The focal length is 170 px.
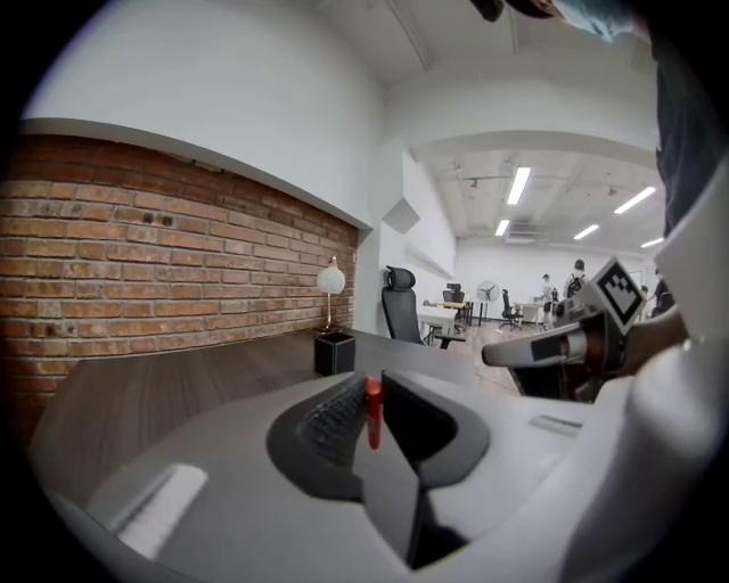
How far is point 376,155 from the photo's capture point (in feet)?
3.675

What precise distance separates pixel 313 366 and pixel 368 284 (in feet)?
2.447

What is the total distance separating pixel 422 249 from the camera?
7.022ft

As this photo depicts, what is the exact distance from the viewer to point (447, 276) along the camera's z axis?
443.3 cm

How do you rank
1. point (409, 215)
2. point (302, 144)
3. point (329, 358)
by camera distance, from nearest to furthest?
1. point (329, 358)
2. point (302, 144)
3. point (409, 215)

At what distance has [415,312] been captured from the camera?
130.2cm

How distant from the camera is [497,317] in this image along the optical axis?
4.685m

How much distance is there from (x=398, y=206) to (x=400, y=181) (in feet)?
0.567

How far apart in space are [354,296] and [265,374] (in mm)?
859

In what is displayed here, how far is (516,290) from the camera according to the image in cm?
439.3

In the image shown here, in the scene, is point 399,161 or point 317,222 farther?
point 399,161

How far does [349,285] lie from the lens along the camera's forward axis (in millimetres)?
1187

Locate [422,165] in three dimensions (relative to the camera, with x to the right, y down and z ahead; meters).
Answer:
(0.873, -1.895, 2.227)

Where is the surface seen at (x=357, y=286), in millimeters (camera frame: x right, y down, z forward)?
(-56, -20, 1223)

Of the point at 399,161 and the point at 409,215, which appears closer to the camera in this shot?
the point at 399,161

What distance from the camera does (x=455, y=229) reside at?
16.497 ft

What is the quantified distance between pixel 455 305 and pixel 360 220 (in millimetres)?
3402
